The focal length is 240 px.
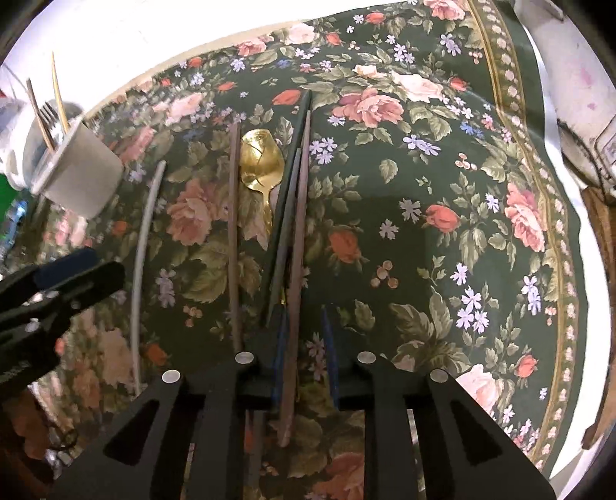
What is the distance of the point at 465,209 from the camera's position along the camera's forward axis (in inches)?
4.96

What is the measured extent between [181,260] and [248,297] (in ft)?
0.197

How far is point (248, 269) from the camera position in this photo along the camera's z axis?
0.145 m

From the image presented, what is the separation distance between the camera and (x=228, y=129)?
0.614 ft

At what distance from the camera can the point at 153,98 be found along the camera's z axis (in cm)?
25.1

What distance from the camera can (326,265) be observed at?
5.21 inches

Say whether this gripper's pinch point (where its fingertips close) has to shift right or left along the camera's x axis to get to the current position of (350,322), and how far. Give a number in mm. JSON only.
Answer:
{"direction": "right", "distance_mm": 25}

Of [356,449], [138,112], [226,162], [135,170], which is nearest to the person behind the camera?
[356,449]

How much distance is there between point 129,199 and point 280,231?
0.168 metres

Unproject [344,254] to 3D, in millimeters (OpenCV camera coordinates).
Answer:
(24, 0, 131)

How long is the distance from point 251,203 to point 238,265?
4.4cm

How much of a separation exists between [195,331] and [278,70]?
0.271 m

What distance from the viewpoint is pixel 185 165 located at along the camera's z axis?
0.184 m

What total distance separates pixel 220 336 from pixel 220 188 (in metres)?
0.107

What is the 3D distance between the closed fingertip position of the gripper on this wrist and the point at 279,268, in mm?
33

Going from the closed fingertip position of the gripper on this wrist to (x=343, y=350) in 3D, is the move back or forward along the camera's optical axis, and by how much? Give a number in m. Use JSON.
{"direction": "back", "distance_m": 0.047}

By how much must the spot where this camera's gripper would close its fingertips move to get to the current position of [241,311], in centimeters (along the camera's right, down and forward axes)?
(-3.7, -0.2, 0.8)

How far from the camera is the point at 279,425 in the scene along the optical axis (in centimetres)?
11.2

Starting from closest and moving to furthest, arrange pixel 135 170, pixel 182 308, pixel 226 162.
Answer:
1. pixel 182 308
2. pixel 226 162
3. pixel 135 170

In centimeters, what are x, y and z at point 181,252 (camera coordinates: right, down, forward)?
(-8.7, -0.2, 15.7)

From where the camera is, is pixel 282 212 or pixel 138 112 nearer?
pixel 282 212

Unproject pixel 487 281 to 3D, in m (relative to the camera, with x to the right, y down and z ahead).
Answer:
(0.115, 0.017, 0.113)

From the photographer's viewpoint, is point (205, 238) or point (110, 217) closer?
point (205, 238)

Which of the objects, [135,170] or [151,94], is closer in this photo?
[135,170]

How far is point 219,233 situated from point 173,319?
69mm

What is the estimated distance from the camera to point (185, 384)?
0.061 m

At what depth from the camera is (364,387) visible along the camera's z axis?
0.066m
